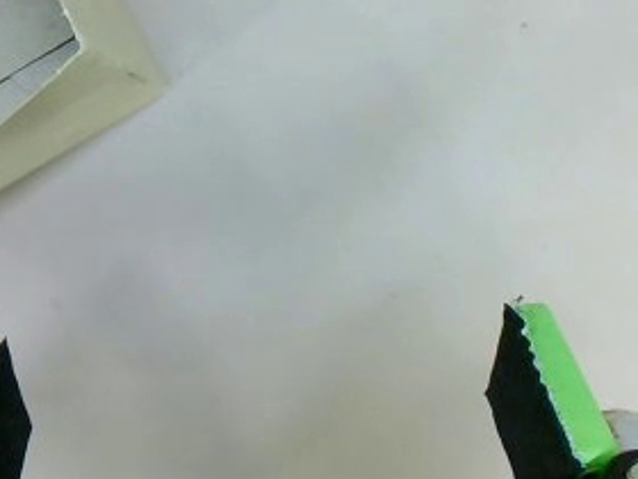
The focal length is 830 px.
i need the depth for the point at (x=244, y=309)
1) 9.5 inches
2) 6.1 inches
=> 1
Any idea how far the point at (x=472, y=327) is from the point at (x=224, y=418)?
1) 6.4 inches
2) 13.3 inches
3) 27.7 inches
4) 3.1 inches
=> 4
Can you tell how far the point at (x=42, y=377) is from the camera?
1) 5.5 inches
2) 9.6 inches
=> 2
